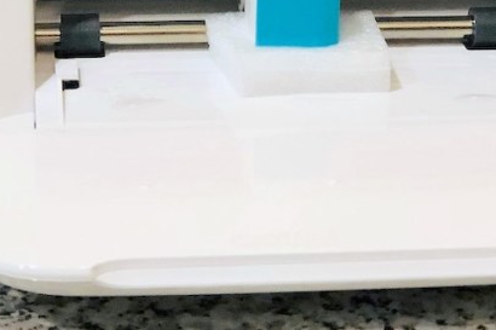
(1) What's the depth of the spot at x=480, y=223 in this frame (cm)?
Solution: The spot at x=480, y=223 sits about 57.1 cm away.
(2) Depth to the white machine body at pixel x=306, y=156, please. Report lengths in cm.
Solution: About 60.0 cm from the camera.
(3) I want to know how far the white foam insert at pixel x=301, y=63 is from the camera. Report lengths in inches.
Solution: That's 25.2 in.
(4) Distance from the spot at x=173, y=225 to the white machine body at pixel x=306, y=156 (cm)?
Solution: Looks like 5.2 cm.
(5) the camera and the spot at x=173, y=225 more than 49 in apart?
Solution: no
